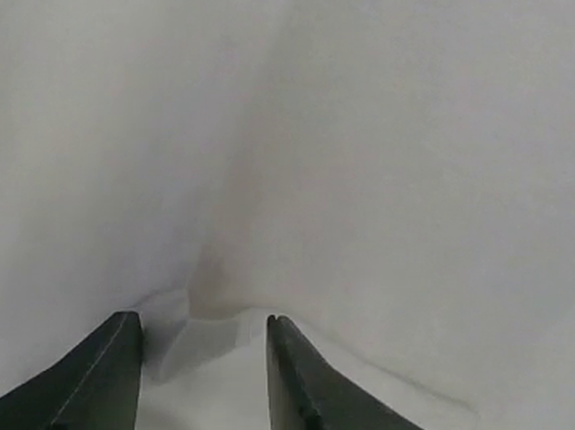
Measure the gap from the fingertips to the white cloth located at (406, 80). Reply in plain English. 0.090 m, roughly.
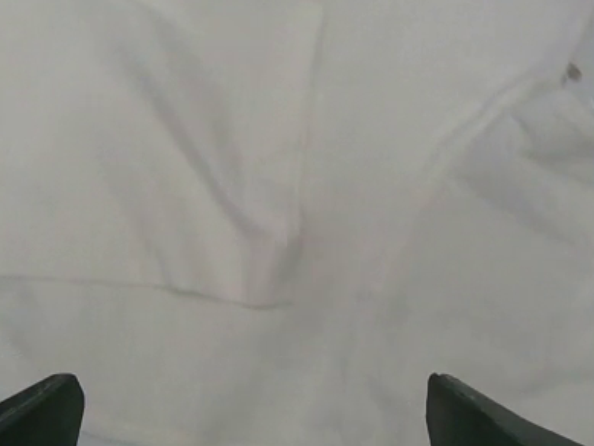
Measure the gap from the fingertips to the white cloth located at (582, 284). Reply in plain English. 0.244 m, roughly.
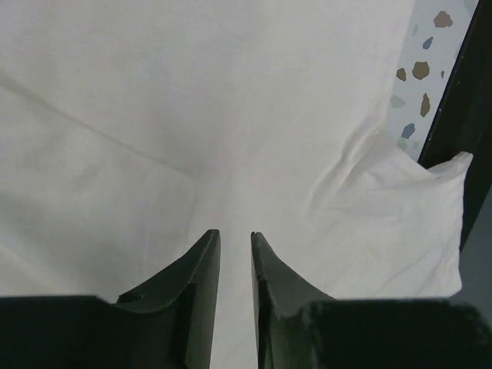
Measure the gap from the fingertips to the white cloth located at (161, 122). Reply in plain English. 0.086 m, roughly.
